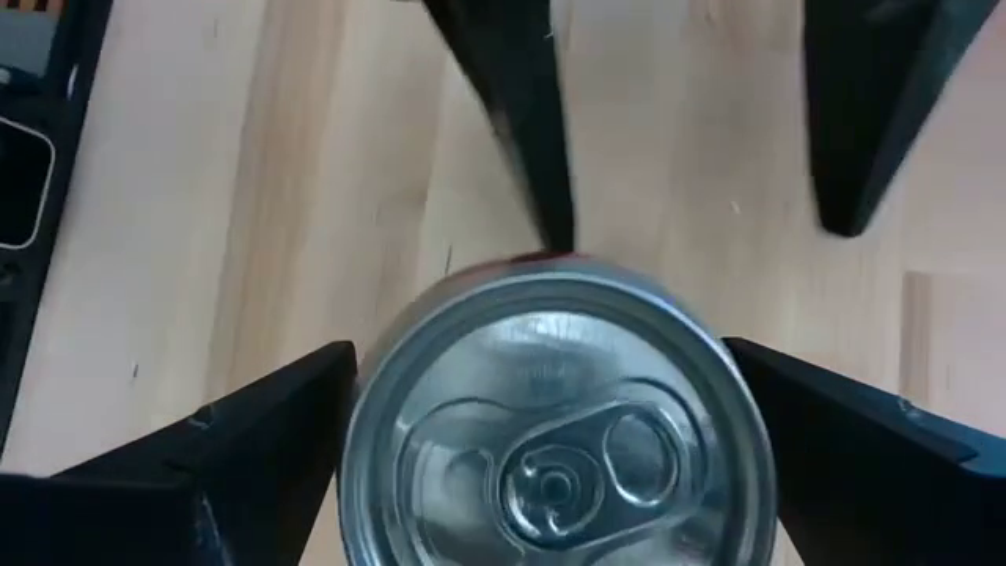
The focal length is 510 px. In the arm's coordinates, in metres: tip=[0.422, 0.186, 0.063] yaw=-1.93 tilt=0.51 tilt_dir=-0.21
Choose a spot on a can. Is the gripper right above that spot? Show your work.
Can: pixel (557, 441)
Going straight down, the gripper lands at: (548, 369)
Gap right in the image ≈ 0.000 m
Gap up in the image ≈ -0.012 m
Image right, in the arm's axes = (cos(yaw), sin(yaw)) = (cos(-1.93), sin(-1.93)) = (-0.352, -0.936)
Image up, in the arm's axes = (-sin(yaw), cos(yaw)) = (0.936, -0.352)
Move = gap right * image right + gap up * image up = 0.000 * (-0.352, -0.936) + (-0.012) * (0.936, -0.352) = (-0.011, 0.004) m
Target = tip + move = (0.422, 0.186) + (-0.011, 0.004) = (0.411, 0.190) m
Length of the move = sqrt((-0.011)^2 + 0.004^2) = 0.012 m
Lined up (within 0.02 m)? 0.012 < 0.02, so yes
